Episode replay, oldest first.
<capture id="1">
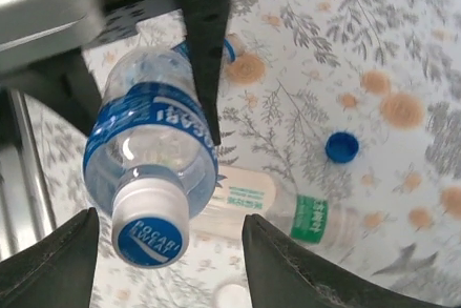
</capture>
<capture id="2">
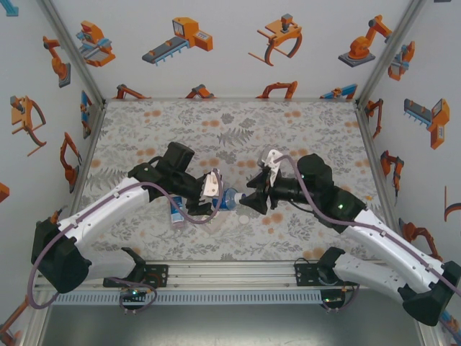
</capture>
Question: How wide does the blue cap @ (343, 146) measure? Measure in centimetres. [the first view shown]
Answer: 3.2 centimetres

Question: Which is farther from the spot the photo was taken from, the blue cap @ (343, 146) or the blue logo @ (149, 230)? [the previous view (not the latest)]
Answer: the blue cap

